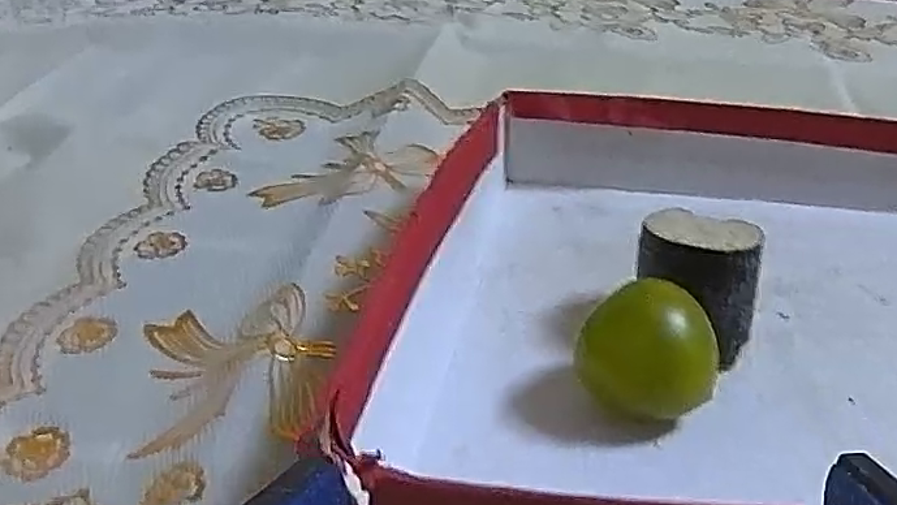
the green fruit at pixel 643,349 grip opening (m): 0.032
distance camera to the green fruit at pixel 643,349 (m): 0.225
